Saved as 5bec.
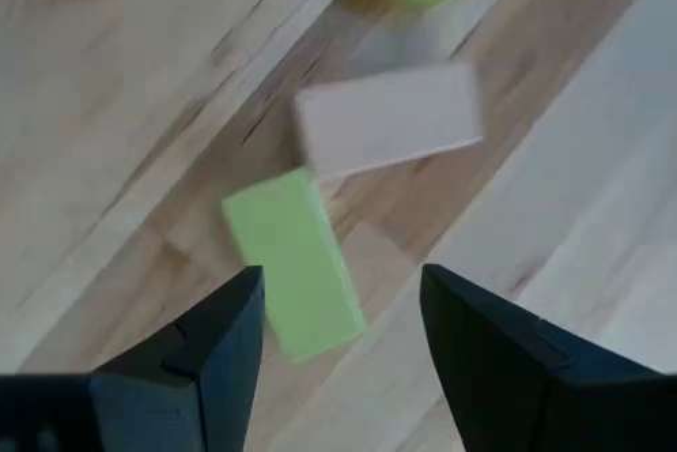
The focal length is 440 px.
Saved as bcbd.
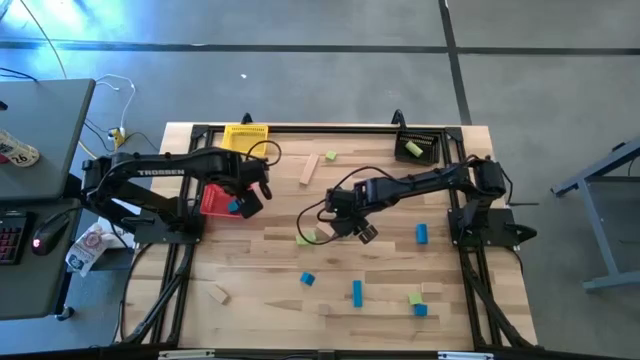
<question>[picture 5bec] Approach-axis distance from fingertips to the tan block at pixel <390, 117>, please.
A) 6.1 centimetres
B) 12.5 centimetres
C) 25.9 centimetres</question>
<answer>A)</answer>
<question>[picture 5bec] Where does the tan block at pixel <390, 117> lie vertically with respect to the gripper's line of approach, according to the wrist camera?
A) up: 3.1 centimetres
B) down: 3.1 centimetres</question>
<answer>A)</answer>
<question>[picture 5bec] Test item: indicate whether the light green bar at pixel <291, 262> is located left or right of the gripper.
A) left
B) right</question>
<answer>A)</answer>
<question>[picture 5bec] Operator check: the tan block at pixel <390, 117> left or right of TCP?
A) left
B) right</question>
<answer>B)</answer>
